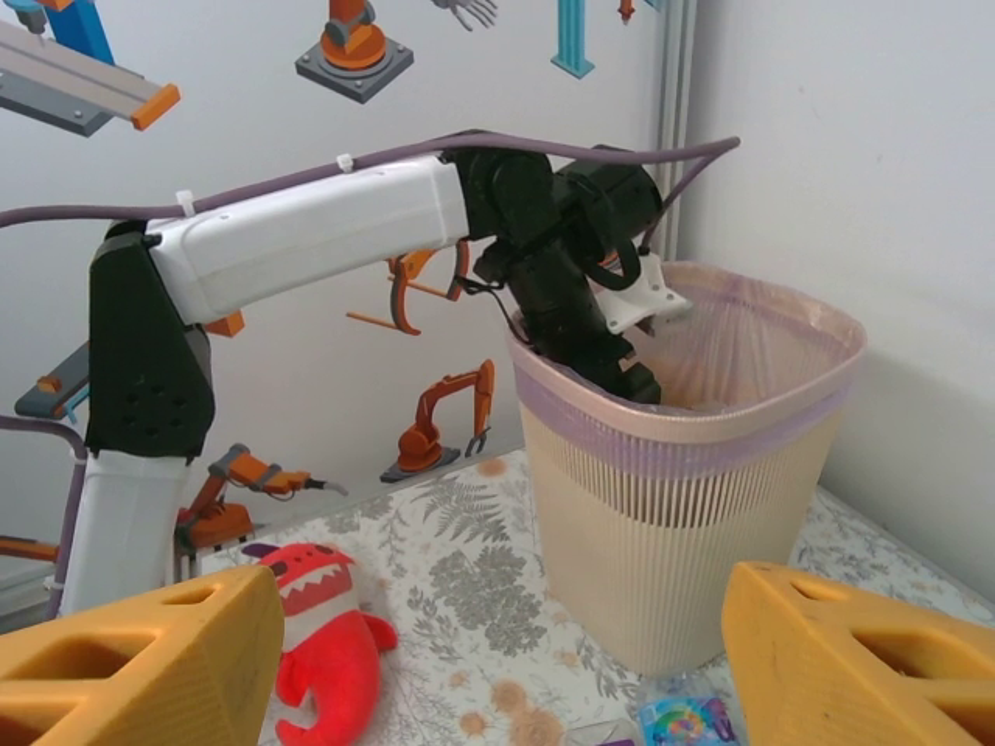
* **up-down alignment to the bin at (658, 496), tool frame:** down 19.3 cm
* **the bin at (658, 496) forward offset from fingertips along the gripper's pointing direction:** 27.4 cm
